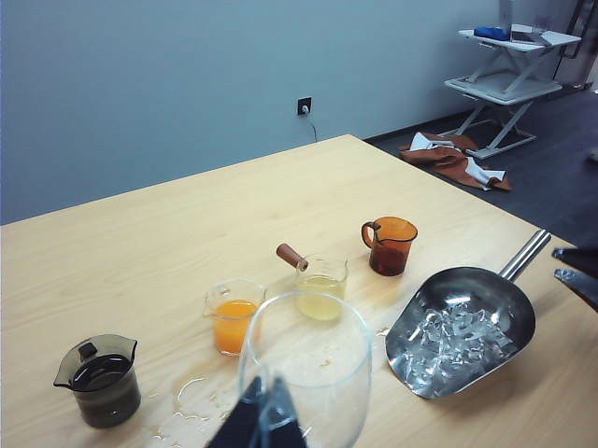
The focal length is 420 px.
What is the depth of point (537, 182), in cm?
250.0
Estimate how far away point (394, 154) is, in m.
2.73
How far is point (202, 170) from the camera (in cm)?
209.7
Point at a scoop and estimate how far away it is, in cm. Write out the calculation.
Position in the image: (476, 288)
Opposite edges: (450, 268), (507, 361)
Span in pixels = sqrt((507 - 450)**2 + (361 - 268)**2) = 109 px
Real span ~ 12.1 cm
Distance from the camera = focal length * real span / span in pixels = 420 * 12.1 / 109 = 46.6 cm
